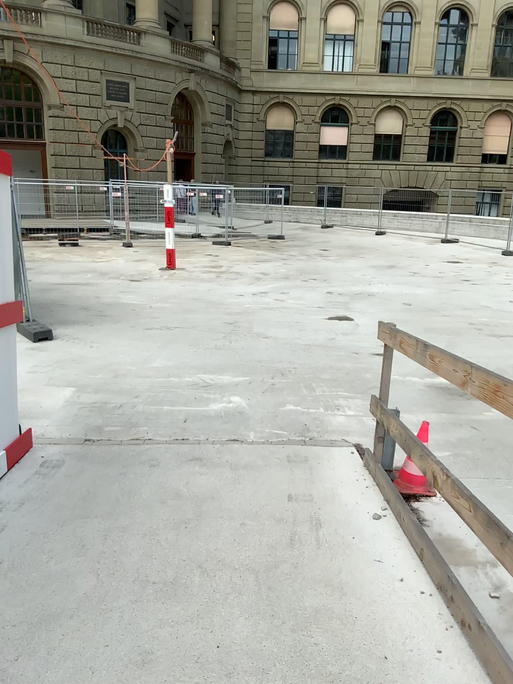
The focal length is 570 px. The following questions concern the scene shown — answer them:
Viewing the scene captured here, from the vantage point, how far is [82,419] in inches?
190

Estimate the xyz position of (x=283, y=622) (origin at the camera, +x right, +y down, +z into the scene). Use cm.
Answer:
(11, 116, 234)

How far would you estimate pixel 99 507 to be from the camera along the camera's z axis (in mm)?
3311

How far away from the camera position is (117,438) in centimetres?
445

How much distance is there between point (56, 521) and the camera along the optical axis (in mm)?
3146

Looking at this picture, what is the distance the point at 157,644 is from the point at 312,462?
204 cm

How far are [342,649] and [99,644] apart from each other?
0.94 metres

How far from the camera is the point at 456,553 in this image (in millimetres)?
3330

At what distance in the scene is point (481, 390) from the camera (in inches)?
92.4

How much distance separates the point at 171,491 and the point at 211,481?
292 mm

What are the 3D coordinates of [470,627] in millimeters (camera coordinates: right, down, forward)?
(813, 1101, 2178)

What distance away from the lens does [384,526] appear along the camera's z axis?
10.4ft

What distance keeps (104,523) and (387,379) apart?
1.94 metres

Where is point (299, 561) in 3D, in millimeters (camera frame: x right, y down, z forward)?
(204, 1085, 2795)

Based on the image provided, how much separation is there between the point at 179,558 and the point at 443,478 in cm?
132

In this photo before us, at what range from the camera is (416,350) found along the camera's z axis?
2.99 meters

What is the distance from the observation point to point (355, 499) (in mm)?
3492
